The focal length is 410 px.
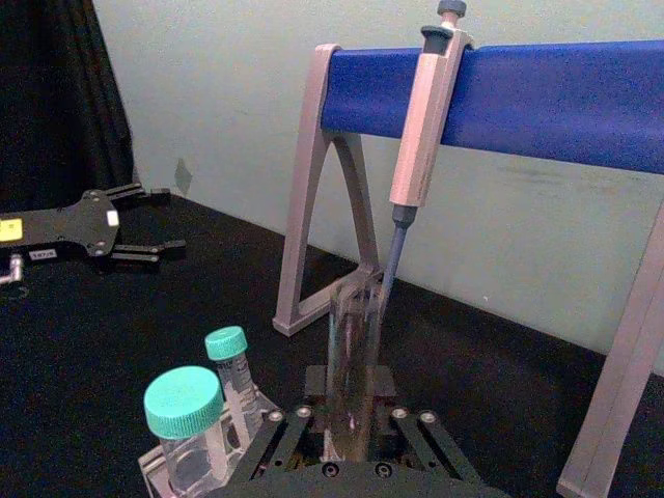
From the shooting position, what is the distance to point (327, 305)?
457mm

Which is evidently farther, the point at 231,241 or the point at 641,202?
the point at 231,241

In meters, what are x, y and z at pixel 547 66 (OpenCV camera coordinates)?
(0.132, -0.111, 0.245)

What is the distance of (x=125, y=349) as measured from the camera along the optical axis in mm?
408

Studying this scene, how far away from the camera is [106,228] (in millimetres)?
350

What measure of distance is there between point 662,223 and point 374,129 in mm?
202

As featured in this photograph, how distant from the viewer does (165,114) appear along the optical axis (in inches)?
30.81

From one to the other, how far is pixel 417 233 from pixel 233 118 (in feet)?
1.188

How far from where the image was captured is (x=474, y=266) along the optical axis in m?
0.453

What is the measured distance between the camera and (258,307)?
1.553 ft

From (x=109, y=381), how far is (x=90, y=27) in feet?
2.525

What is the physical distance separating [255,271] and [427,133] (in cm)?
34.0

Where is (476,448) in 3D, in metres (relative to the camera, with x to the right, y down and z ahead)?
(0.108, 0.147, 0.298)

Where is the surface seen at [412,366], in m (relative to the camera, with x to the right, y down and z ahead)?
(0.077, 0.109, 0.378)

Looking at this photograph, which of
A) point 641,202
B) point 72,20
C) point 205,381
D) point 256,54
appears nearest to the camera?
point 205,381

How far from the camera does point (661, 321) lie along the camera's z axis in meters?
0.219

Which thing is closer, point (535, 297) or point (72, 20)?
point (535, 297)

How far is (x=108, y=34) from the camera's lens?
0.814m

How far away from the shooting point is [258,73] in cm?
58.0

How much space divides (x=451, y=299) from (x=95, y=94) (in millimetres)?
820

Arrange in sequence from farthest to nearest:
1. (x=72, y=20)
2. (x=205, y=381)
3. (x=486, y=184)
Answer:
(x=72, y=20) > (x=486, y=184) > (x=205, y=381)

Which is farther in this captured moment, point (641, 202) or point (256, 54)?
point (256, 54)

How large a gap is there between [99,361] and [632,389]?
427 millimetres
